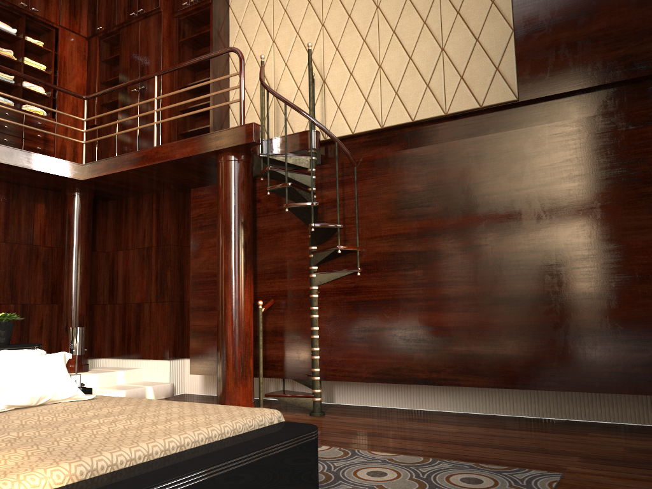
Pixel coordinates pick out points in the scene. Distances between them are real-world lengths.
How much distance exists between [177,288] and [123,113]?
2.09 metres

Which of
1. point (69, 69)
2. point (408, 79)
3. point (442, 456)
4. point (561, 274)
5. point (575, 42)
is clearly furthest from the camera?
point (69, 69)

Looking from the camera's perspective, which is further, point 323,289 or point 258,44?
point 258,44

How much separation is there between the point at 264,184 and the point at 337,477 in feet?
9.56

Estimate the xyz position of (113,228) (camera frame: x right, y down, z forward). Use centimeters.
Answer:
(-247, -19, 657)

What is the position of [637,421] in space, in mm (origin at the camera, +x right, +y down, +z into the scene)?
(2154, 1224, 3910)

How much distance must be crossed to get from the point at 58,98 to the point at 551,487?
20.5 feet

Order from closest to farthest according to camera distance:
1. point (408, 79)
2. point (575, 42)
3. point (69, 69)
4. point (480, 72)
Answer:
point (575, 42), point (480, 72), point (408, 79), point (69, 69)

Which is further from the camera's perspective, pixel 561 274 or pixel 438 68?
pixel 438 68

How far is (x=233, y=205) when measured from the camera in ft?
15.6

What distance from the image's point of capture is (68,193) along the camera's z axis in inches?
234

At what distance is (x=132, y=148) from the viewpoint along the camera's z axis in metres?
6.25

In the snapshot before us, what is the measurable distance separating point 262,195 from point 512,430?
2.80 meters

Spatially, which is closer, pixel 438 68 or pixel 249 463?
pixel 249 463

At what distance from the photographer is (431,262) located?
4.19 m

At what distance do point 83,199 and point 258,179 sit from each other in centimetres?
214

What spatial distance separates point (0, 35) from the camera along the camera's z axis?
20.0ft

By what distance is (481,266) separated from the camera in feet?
13.1

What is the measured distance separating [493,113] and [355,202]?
1.40 meters

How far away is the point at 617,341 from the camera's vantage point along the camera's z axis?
3.51 m

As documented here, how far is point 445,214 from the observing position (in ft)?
13.7

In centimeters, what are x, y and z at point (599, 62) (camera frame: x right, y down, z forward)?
(207, -138, 427)

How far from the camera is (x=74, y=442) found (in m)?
1.96
